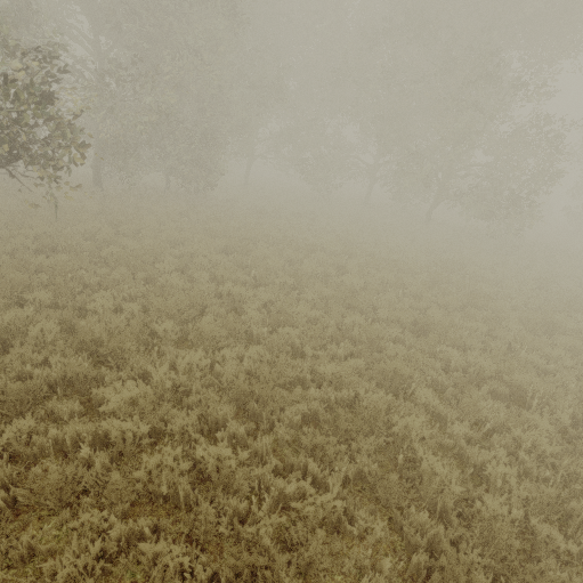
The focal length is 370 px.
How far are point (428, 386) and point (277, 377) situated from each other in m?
3.14

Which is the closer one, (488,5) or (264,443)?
(264,443)

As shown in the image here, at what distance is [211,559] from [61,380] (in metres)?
3.60

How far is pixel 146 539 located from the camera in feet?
11.6

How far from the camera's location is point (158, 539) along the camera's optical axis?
3.66m

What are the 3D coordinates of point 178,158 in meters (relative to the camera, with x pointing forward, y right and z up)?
(19.98, -6.29, 7.37)

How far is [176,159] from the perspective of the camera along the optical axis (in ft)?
65.8

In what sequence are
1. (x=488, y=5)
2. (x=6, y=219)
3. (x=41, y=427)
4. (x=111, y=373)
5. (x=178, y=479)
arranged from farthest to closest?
(x=488, y=5)
(x=6, y=219)
(x=111, y=373)
(x=41, y=427)
(x=178, y=479)

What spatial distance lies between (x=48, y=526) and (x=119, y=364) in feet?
9.31

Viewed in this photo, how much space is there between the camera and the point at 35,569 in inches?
125

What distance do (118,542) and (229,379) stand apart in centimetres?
262

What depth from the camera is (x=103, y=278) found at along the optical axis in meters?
9.49

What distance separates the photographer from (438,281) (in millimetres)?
12536

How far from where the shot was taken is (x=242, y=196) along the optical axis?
23854 millimetres

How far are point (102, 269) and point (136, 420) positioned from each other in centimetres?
610

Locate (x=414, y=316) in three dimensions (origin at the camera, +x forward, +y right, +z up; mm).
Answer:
(9815, 3187, -668)

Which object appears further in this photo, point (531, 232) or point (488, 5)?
point (531, 232)

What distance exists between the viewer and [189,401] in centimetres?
539

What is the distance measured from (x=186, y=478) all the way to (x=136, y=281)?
6.17 m

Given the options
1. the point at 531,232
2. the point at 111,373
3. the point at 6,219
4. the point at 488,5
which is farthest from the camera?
the point at 531,232

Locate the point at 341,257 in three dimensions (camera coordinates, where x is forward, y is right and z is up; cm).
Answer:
(1338, 177, 122)

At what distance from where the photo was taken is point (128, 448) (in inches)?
175

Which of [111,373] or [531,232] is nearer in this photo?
[111,373]
